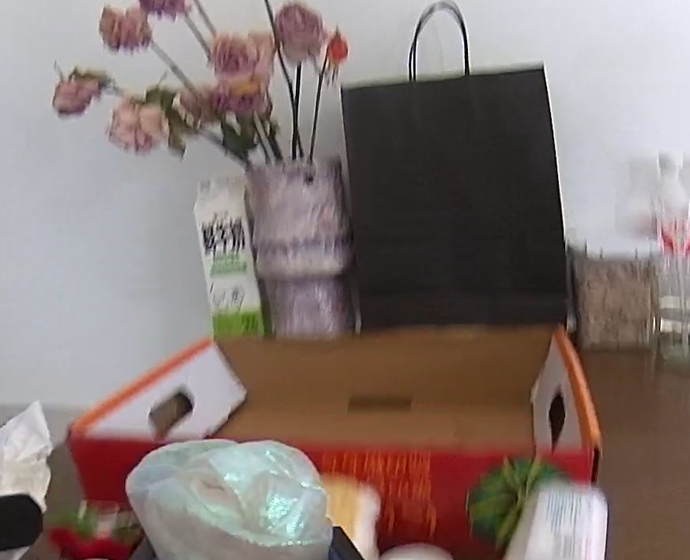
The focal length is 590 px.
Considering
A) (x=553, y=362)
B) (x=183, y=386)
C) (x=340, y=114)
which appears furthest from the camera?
(x=340, y=114)

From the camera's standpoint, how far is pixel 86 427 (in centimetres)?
37.1

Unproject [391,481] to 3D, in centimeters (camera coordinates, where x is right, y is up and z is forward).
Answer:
(2.7, -10.6, 30.2)

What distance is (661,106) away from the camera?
68.4 cm

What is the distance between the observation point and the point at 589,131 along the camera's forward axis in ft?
2.375

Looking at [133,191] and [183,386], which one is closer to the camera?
[183,386]

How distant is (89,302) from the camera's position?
102.1cm

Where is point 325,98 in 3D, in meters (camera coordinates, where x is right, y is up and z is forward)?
(-0.021, 0.258, 0.804)

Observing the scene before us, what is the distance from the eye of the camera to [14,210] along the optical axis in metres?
1.038

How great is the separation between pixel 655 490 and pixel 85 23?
105.5 cm

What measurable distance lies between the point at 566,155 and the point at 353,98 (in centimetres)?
28.6

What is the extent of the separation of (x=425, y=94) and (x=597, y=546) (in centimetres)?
58.7

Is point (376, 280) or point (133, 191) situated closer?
point (376, 280)

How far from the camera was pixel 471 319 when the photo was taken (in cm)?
70.5

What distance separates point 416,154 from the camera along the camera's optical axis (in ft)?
2.307

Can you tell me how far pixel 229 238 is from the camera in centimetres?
80.5

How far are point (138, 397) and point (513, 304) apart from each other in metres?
0.444

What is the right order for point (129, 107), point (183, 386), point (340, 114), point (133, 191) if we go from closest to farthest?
point (183, 386)
point (129, 107)
point (340, 114)
point (133, 191)

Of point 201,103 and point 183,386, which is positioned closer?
point 183,386

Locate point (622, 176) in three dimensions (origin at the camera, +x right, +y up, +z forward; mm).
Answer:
(372, 152, 721)

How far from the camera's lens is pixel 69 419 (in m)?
1.098

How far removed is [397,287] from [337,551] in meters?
0.621

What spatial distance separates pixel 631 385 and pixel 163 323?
29.46 inches
